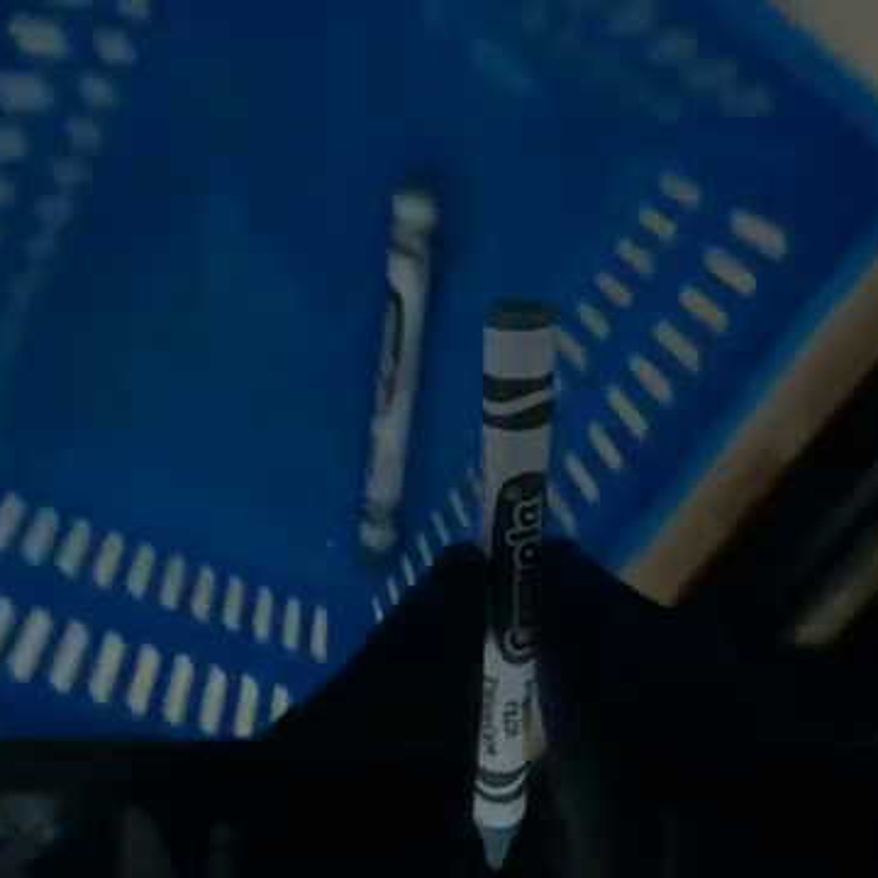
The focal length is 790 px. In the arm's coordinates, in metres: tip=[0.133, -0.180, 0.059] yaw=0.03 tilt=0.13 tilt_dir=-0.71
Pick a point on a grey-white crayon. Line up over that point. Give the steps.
Grey-white crayon: pixel (513, 488)
Where the gripper would land: (467, 402)
Offset right in the image ≈ -0.002 m
Offset up in the image ≈ 0.016 m (as if seen from straight overhead; perspective puts the point's pixel below the landing spot)
Image right, in the arm's axes = (cos(yaw), sin(yaw)) = (cos(0.03), sin(0.03)) = (1.000, 0.030)
Image up, in the arm's axes = (-sin(yaw), cos(yaw)) = (-0.030, 1.000)
Move = offset right × image right + offset up × image up = -0.002 × (1.000, 0.030) + 0.016 × (-0.030, 1.000) = (-0.002, 0.016) m
New position = tip + move = (0.133, -0.180) + (-0.002, 0.016) = (0.131, -0.164) m
Length of the move = √((-0.002)² + 0.016²) = 0.016 m
Already lined up (within 0.02 m)? 0.016 < 0.02, so yes
